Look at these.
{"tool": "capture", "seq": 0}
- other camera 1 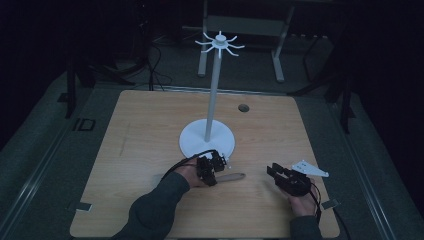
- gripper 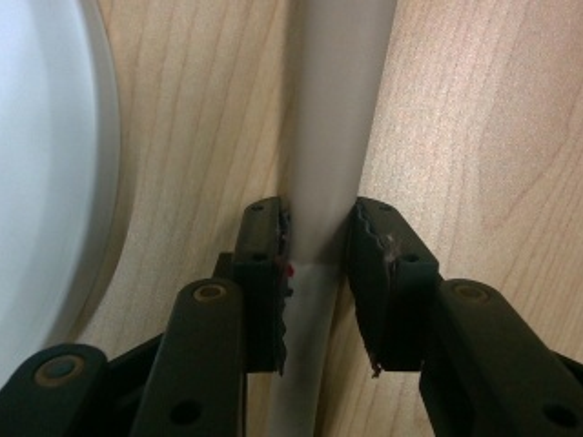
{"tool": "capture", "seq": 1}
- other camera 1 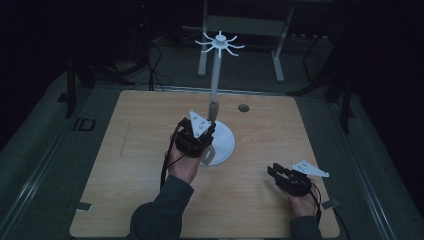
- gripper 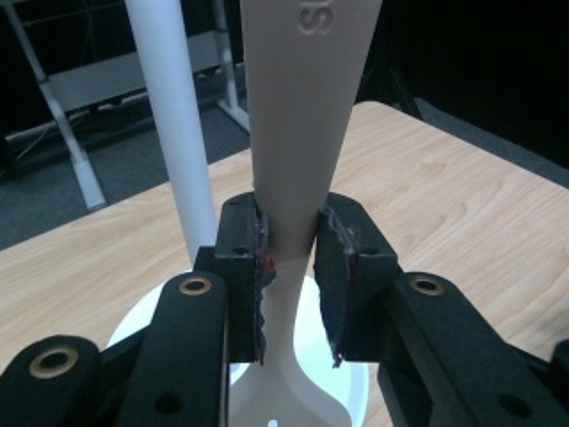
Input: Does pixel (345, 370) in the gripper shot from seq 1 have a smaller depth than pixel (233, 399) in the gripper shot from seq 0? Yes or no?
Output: No
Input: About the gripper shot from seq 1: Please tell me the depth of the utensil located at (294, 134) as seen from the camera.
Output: 7.5 cm
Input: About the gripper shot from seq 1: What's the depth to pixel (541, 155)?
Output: 134.4 cm
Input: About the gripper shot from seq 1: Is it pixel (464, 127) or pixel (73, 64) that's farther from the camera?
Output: Pixel (464, 127)
